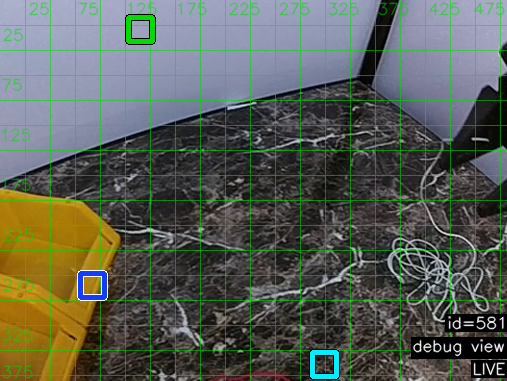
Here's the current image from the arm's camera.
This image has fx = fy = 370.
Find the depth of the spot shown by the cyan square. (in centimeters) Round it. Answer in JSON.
{"answer_cm": 36}
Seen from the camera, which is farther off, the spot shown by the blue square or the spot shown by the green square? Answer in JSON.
{"answer": "spot shown by the green square"}
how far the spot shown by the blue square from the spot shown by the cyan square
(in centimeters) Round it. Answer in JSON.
{"answer_cm": 26}
